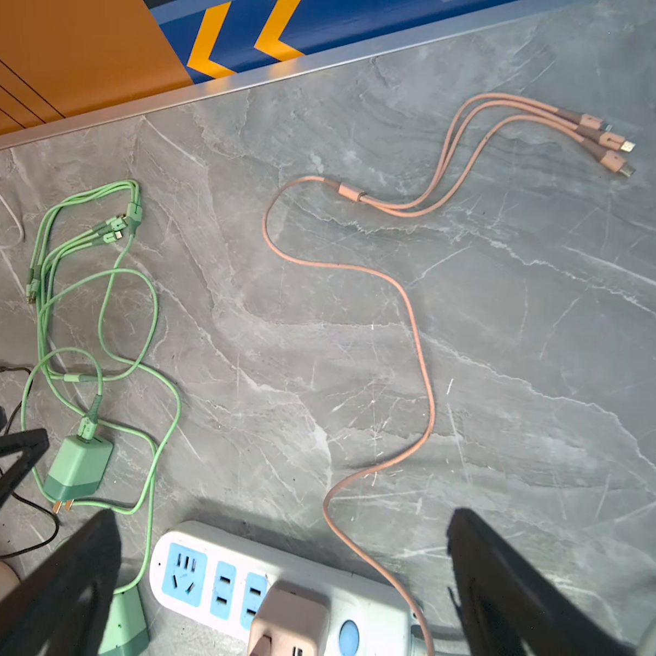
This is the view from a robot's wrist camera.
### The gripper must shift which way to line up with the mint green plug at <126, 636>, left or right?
Left, I think.

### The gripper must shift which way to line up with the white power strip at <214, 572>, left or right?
Left, I think.

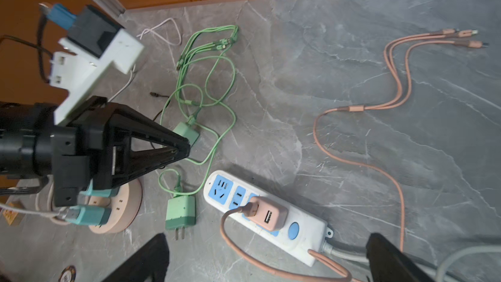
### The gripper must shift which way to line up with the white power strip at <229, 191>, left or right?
Left, I think.

